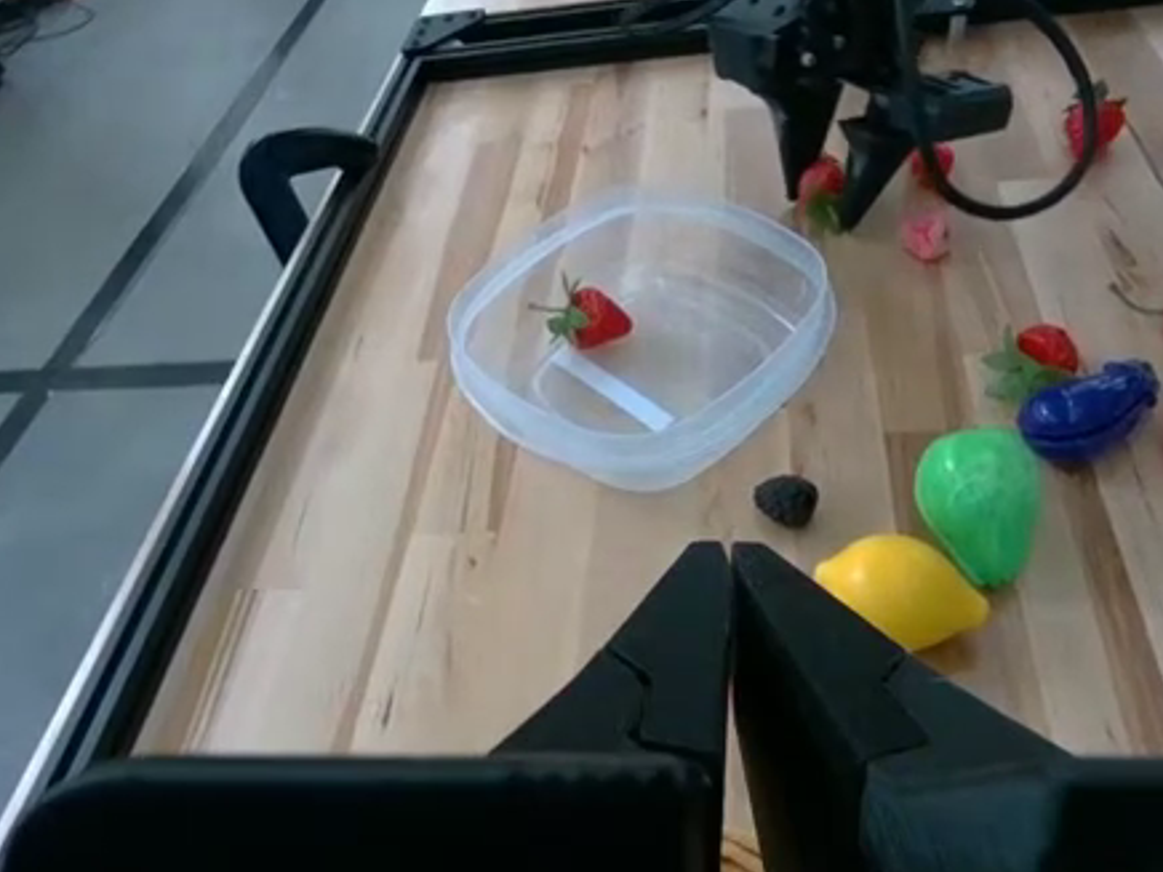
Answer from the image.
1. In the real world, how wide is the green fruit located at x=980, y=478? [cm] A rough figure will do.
4
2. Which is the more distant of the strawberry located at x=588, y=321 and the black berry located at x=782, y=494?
strawberry
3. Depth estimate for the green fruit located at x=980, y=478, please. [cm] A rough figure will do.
33
